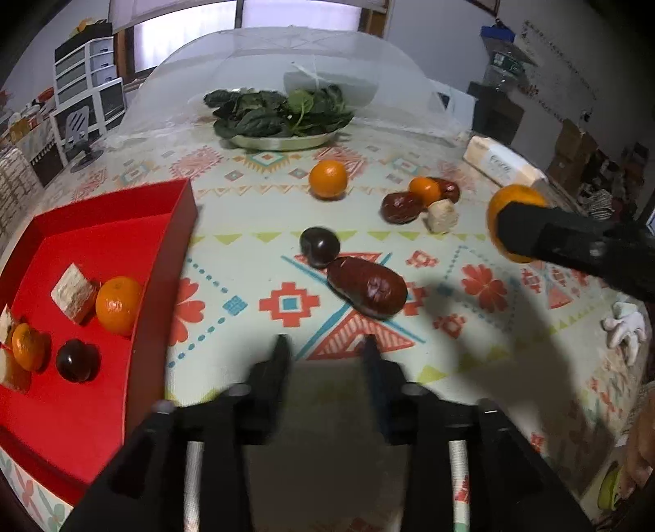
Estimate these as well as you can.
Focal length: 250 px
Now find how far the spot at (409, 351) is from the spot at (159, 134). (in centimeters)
49.0
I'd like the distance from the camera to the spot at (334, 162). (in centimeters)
21.1
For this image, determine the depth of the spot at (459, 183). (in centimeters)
31.0
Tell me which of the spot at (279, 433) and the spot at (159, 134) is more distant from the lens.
spot at (159, 134)
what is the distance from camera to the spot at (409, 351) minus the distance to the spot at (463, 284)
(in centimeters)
-4.1
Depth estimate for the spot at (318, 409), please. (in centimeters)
11.7
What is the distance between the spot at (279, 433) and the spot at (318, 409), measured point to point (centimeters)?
2.4
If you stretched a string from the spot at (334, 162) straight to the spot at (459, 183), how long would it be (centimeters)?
21.3
